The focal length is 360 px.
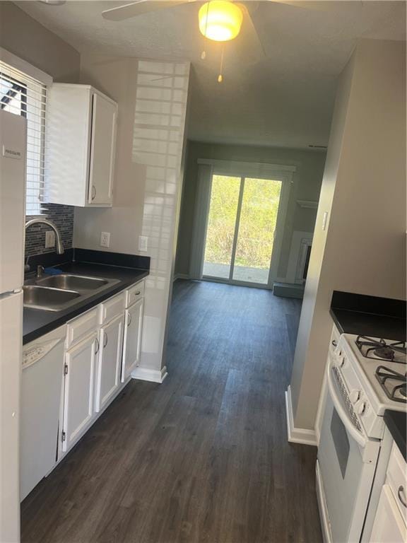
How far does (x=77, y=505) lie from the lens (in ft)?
5.79

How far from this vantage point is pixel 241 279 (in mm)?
7184

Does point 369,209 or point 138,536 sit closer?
point 138,536

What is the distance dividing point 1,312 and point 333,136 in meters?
2.36

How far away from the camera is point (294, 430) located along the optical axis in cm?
244

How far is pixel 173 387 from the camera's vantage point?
299 cm

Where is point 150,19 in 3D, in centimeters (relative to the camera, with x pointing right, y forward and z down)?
(-30, 204, -144)

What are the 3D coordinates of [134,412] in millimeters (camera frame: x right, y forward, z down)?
(-499, 2578, 1021)

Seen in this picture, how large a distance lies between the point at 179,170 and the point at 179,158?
9 centimetres

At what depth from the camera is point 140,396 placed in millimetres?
2801

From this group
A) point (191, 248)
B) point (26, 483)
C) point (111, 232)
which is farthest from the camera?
point (191, 248)

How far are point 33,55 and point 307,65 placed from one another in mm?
1786

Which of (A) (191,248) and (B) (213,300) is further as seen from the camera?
(A) (191,248)

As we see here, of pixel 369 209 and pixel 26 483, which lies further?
pixel 369 209

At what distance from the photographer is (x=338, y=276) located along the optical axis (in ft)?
7.43

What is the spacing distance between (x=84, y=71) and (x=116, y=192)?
0.94 m

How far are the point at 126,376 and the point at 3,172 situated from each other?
201cm

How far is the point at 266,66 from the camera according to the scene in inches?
99.9

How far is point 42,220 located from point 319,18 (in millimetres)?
1818

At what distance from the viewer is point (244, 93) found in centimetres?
323

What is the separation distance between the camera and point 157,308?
2.99 m

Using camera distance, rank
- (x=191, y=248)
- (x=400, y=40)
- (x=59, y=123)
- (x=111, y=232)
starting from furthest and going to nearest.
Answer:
(x=191, y=248), (x=111, y=232), (x=59, y=123), (x=400, y=40)

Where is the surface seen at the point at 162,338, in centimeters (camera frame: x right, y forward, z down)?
(-34, 302, 57)
